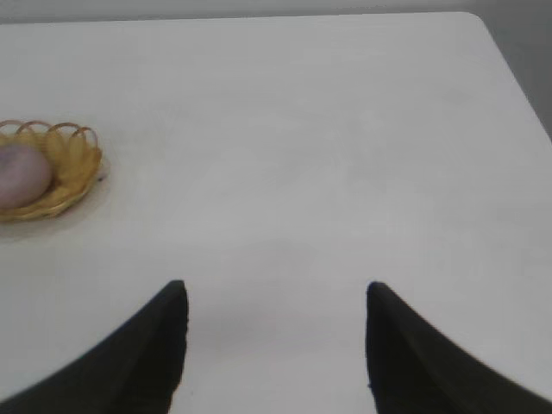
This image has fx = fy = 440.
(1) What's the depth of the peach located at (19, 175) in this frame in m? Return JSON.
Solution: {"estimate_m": 0.389}
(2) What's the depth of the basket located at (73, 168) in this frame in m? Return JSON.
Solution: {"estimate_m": 0.433}
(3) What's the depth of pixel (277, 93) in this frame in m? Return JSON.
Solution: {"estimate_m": 0.523}
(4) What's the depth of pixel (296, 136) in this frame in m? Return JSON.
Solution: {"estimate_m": 0.477}
